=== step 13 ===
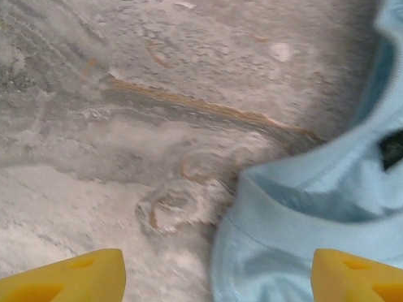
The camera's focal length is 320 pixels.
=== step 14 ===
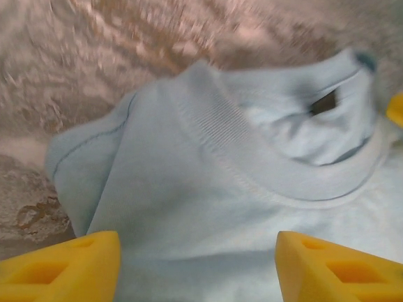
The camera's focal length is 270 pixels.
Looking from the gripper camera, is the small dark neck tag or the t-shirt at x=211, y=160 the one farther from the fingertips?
The small dark neck tag.
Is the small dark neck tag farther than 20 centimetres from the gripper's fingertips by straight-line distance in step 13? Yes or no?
No.
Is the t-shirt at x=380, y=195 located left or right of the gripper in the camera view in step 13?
Right.
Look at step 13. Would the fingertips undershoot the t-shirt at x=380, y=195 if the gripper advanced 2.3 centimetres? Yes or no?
Yes.
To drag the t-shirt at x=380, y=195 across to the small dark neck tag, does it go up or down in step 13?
Up.
